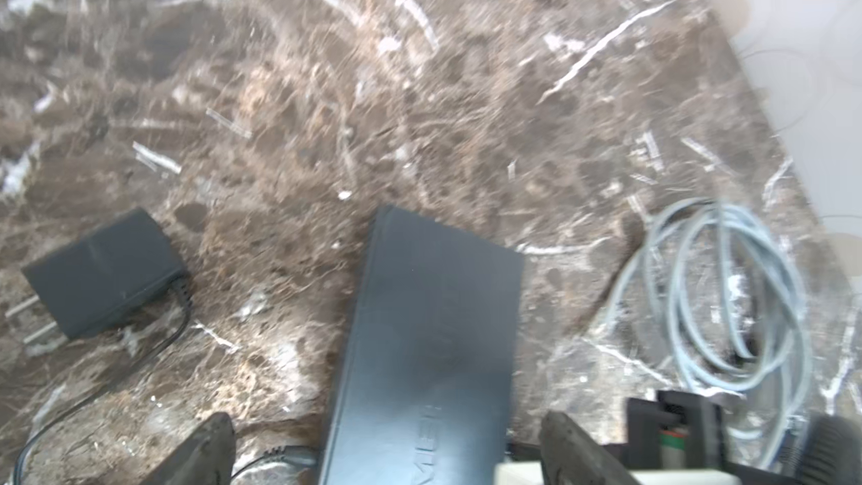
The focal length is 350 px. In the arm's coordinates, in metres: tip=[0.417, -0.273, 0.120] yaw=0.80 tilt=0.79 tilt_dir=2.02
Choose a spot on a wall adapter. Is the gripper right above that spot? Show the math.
Wall adapter: at (96, 278)
Going straight down, the gripper lands at: (320, 385)
Offset right in the image: about -0.102 m
Offset up in the image: about 0.047 m
Image right, in the arm's axes = (cos(yaw), sin(yaw)) = (cos(0.80), sin(0.80)) = (0.697, 0.717)
Image up, in the arm's axes = (-sin(yaw), cos(yaw)) = (-0.717, 0.697)
Move = offset right * image right + offset up * image up = -0.102 * (0.697, 0.717) + 0.047 * (-0.717, 0.697) = (-0.105, -0.040) m
New position = tip + move = (0.417, -0.273) + (-0.105, -0.040) = (0.312, -0.313) m
Length of the move = sqrt((-0.105)^2 + (-0.040)^2) = 0.112 m
Lined up (within 0.02 m)? 0.112 >= 0.02, so no
